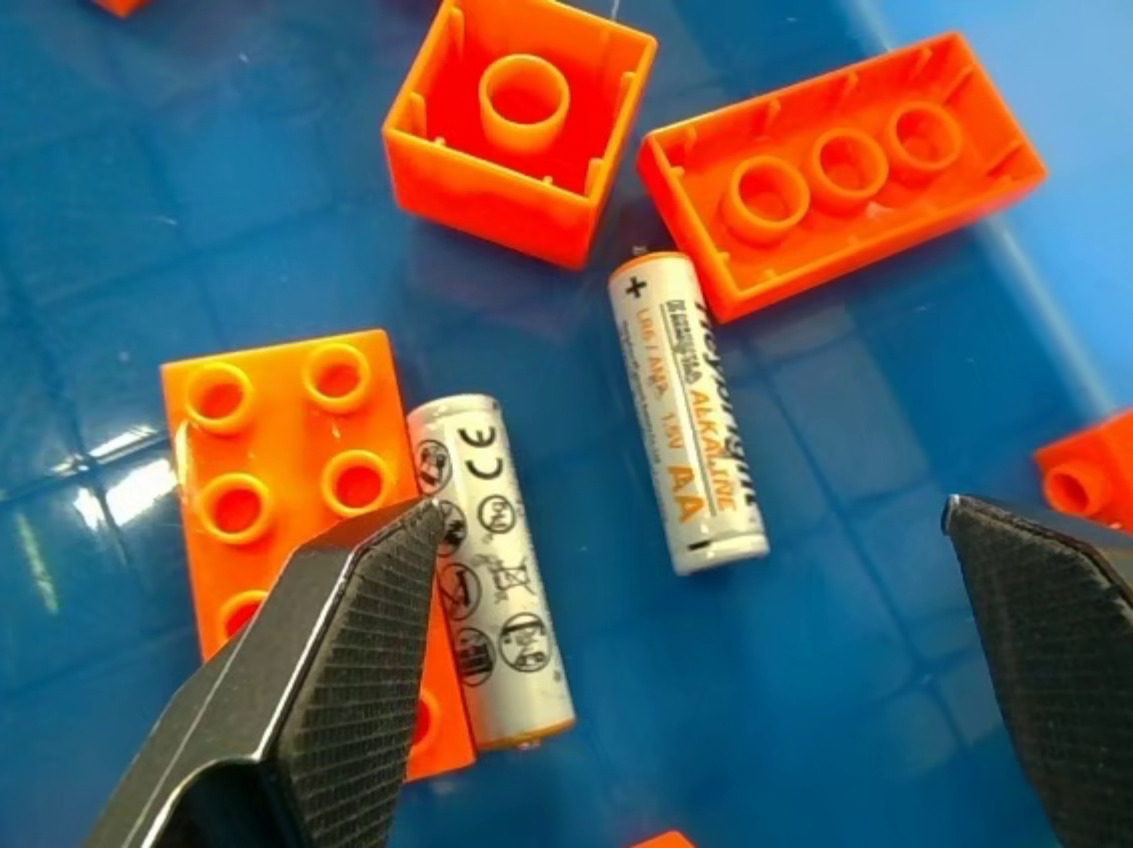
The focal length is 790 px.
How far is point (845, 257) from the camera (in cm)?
12.6
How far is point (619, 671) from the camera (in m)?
0.121
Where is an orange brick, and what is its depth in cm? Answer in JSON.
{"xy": [289, 435], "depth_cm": 11.1}
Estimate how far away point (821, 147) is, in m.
0.127
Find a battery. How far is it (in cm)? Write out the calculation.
Pixel: (701, 479)
Edges: (645, 255), (722, 563)
Apparent span = √((722 - 645)² + (563 - 255)²) = 317 px
True span ≈ 4.9 cm
Depth = focal length · true span / apparent span = 790 · 4.9 / 317 = 12.2 cm
